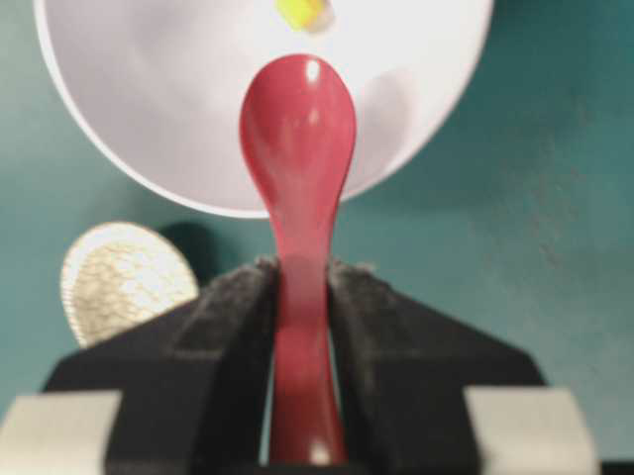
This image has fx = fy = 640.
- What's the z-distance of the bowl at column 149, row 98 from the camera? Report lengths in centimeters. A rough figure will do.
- 24 centimeters
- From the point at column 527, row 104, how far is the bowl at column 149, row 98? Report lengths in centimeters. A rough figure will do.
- 15 centimeters
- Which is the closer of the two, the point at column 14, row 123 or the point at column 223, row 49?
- the point at column 223, row 49
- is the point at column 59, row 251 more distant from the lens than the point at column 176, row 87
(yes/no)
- yes
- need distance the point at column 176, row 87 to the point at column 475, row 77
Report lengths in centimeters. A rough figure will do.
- 12 centimeters
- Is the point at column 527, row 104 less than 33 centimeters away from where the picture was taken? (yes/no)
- yes
